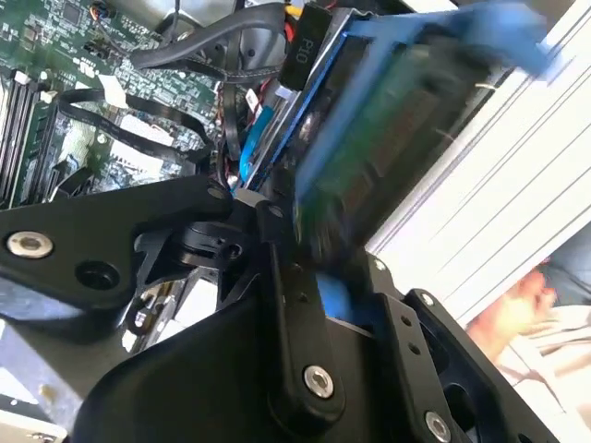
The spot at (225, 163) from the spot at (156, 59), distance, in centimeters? 14.3 centimeters
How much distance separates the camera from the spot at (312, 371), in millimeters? 66 millimeters
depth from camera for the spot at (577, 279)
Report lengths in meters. 0.682 meters
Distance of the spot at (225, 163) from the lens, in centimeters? 26.9 centimeters
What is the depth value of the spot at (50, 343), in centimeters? 6.2 centimeters
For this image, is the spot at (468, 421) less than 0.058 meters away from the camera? Nope
